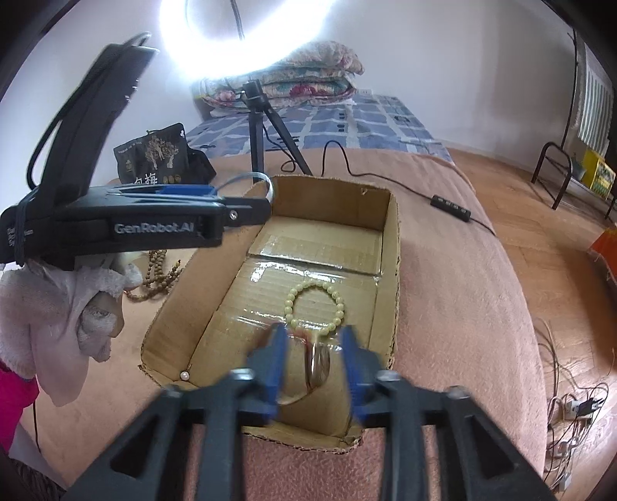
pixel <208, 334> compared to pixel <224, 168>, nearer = Pixel <208, 334>
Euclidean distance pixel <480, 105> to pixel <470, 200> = 142.4 cm
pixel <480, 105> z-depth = 98.6 cm
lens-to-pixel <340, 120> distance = 70.4 cm
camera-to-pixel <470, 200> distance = 35.1 cm
